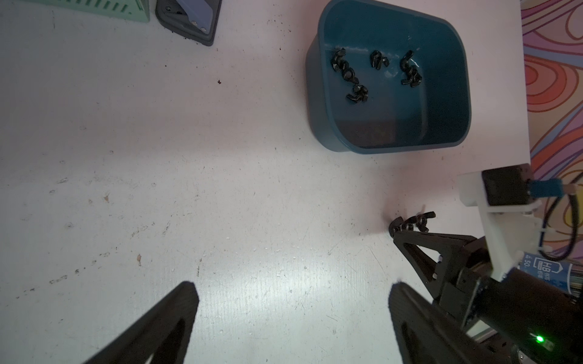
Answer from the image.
Up or down, and how much, to bring the fingers in line with the dark teal storage box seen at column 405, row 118 in the wrist camera picture? Answer in a sentence.
The end-effector-frame vertical offset from the gripper line to the dark teal storage box comes out to 2.0cm up.
does the gripper need to shift left to line up with the dark teal storage box
(yes/no)
No.
How far should the end effector advance along its axis to be level with the dark teal storage box? Answer in a sentence.
Only counting the approach direction, the dark teal storage box is forward of the fingertip plane by 28.1cm.
